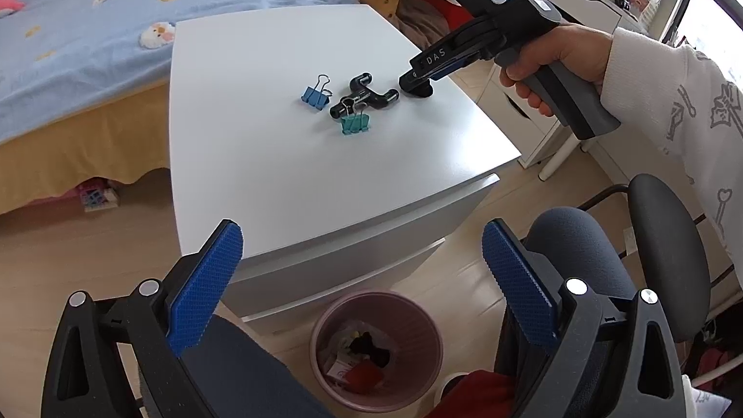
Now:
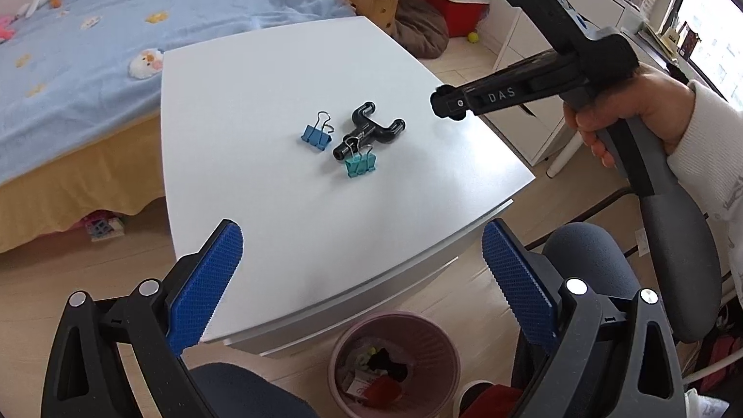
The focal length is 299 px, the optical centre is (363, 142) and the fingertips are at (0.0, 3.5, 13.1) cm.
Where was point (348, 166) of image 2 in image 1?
[343, 123]
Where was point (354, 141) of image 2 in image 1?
[350, 102]
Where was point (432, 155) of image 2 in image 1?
[423, 122]
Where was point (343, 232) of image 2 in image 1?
[335, 181]
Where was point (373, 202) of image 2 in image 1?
[366, 158]
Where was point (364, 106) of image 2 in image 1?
[362, 76]
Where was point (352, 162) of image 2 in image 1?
[347, 119]
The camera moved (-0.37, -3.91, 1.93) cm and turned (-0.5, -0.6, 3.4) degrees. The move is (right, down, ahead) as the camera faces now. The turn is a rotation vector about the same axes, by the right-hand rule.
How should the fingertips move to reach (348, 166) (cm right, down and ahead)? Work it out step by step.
Same point in image 1: (343, 123)
Lens distortion: small
Without the rotation = (343, 123) rotated by (0.5, 0.6, -3.4) degrees = (345, 122)
Disparity in y = 122 − 166 = -44 px
Pixels from centre = 122 − 142 = -20 px
Depth = (focal length × move down − pixels from centre × move ahead) / disparity = (299 × (-3.91) − (-20) × 1.93) / (-44) = (-1169.09 − (-38.6)) / (-44) = -1130.49 / (-44) = 25.7 cm
Right of the camera = (x − centre x) × depth / focal length = (348 − 363) × 25.7 / 299 = -1.3 cm
Down from the camera = (y − centre y) × depth / focal length = (166 − 142) × 25.7 / 299 = 2.1 cm
From the fingertips = (right, down, depth) − fingertips = (-1.3, 2.1, 25.7) − (0.0, 3.5, 13.1) = (-1.3, -1.4, 12.6) cm
Would closing now pinch that exact spot? no
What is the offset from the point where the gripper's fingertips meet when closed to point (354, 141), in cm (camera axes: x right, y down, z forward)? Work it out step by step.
Same point in image 1: (350, 102)
Lens distortion: small
Without the rotation = (350, 102) rotated by (0.5, 0.6, -3.4) degrees = (351, 100)
Disparity in y = 100 − 141 = -41 px
Pixels from centre = 100 − 142 = -42 px
Depth = (focal length × move down − pixels from centre × move ahead) / disparity = (299 × (-3.91) − (-42) × 1.93) / (-41) = (-1169.09 − (-81.06)) / (-41) = -1088.03 / (-41) = 26.5 cm
Right of the camera = (x − centre x) × depth / focal length = (354 − 363) × 26.5 / 299 = -0.8 cm
Down from the camera = (y − centre y) × depth / focal length = (141 − 142) × 26.5 / 299 = -0.1 cm
From the fingertips = (right, down, depth) − fingertips = (-0.8, -0.1, 26.5) − (0.0, 3.5, 13.1) = (-0.8, -3.6, 13.4) cm
Would closing now pinch that exact spot? no
